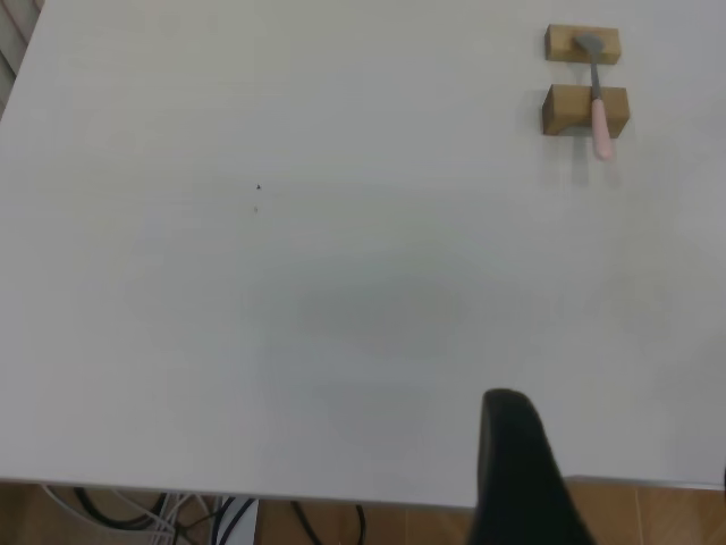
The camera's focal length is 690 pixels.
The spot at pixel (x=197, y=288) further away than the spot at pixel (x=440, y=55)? no
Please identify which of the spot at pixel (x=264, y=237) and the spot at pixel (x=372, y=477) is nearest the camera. The spot at pixel (x=372, y=477), I think.
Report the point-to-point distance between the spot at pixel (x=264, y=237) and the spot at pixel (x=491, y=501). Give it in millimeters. It comes to 455 millimetres.
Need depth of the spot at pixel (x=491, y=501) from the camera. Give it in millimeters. It's roughly 89 millimetres from the lens.
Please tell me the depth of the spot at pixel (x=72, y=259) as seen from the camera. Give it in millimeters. 517 millimetres.
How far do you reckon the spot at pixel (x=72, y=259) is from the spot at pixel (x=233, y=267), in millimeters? I'd say 118 millimetres.
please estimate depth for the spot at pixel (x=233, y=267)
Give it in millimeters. It's about 518 millimetres away.
